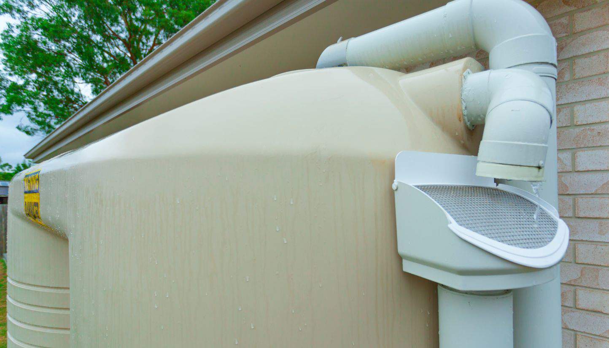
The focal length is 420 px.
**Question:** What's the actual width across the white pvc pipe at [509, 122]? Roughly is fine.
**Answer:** 11cm.

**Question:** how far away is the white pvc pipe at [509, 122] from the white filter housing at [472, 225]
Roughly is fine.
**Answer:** 15cm.

